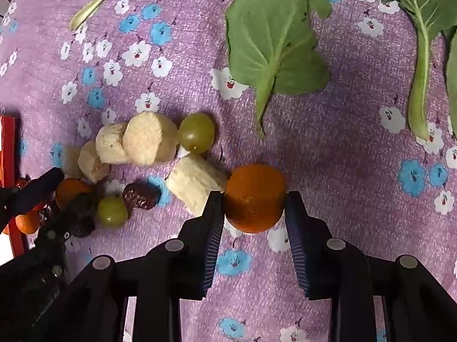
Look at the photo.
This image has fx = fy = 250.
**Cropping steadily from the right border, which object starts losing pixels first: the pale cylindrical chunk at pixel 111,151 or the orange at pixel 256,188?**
The orange

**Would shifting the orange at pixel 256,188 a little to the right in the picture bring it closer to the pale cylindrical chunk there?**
No

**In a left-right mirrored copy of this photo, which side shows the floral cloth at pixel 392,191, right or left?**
Left

